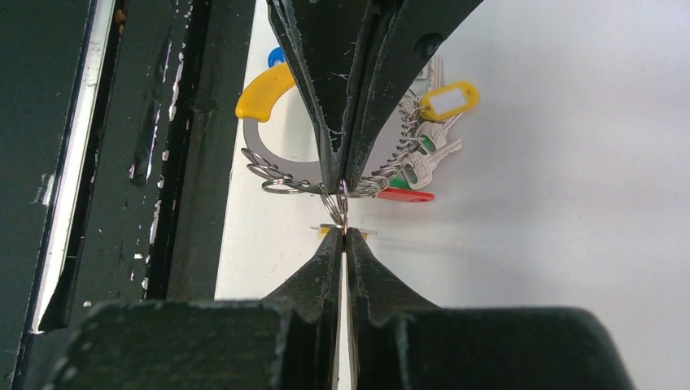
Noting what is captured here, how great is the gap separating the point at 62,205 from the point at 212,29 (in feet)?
0.51

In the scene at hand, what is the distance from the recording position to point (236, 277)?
0.22 m

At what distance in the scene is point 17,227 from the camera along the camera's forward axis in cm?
20.5

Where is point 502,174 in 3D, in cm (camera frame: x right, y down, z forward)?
(11.4, -1.6, 25.9)

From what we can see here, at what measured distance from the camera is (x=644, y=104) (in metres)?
0.28

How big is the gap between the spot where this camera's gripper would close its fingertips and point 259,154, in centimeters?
5.5

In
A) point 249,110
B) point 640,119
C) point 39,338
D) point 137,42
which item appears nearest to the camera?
point 249,110

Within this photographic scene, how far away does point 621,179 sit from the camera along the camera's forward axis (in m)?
0.27

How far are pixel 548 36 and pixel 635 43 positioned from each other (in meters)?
0.08

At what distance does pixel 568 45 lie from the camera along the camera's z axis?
0.918 ft

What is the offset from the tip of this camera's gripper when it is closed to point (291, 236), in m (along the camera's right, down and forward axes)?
(-0.035, 0.010, 0.082)

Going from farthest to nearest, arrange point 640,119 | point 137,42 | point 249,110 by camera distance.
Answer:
1. point 640,119
2. point 137,42
3. point 249,110

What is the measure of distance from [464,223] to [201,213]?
0.18 meters

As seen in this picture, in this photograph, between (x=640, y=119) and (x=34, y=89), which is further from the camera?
(x=640, y=119)

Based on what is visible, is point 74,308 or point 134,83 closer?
point 74,308

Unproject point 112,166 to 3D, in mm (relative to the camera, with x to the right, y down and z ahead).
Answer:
(-149, -18, 219)

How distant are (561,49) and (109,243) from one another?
35.6 cm

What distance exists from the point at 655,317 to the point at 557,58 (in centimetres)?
21.3

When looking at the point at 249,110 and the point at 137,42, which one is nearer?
the point at 249,110

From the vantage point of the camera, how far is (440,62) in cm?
26.1

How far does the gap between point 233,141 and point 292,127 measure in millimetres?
43

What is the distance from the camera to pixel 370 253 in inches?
4.35

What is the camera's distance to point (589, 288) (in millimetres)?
258

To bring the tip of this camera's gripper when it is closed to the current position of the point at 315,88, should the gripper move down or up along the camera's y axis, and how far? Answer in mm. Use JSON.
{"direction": "up", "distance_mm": 47}

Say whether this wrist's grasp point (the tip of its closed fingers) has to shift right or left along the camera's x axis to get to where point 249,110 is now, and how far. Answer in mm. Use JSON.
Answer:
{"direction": "left", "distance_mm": 46}

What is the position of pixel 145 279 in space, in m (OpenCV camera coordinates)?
(-0.125, 0.052, 0.214)

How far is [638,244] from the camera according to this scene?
0.27 metres
